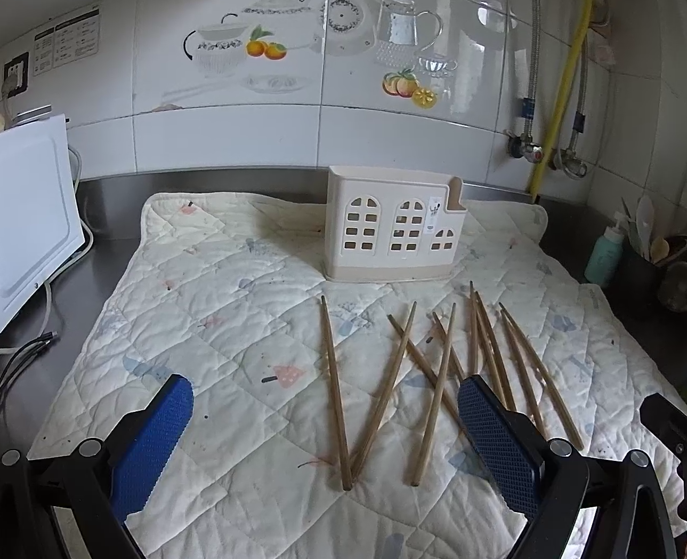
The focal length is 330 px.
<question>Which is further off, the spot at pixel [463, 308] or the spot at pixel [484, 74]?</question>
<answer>spot at pixel [484, 74]</answer>
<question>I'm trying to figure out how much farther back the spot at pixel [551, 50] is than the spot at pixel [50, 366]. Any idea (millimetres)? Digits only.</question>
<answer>198</answer>
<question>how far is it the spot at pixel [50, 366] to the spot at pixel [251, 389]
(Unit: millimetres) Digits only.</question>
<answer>248</answer>
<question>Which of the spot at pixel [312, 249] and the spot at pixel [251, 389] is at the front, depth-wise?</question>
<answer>spot at pixel [251, 389]</answer>
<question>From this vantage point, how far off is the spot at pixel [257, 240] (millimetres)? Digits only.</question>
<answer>520</answer>
